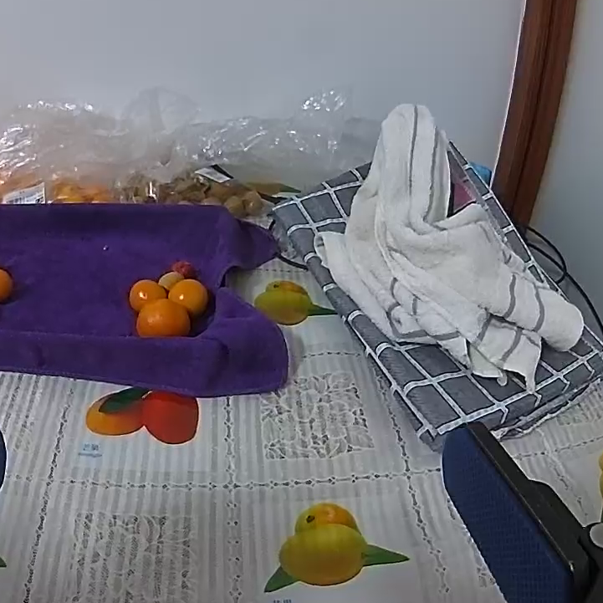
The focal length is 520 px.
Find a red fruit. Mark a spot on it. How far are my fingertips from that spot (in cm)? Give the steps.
Where the fingertips would meet: at (229, 417), depth ≈ 12.9 cm
Red fruit: at (170, 417), depth ≈ 36.5 cm
Forward = object depth - fingertip depth = 36.5 - 12.9 = 23.6 cm
Right of the fingertips ≈ -4.1 cm
Down from the fingertips ≈ 6.8 cm
Straight-line distance = √(forward² + right² + down²) = √(23.6² + (-4.1)² + 6.8²) = 24.9 cm
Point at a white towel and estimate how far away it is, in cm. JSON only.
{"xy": [434, 278], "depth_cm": 38.5}
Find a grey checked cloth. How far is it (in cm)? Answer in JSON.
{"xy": [434, 391], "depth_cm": 34.6}
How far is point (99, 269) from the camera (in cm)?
49.9
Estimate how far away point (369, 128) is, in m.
0.567
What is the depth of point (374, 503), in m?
0.304
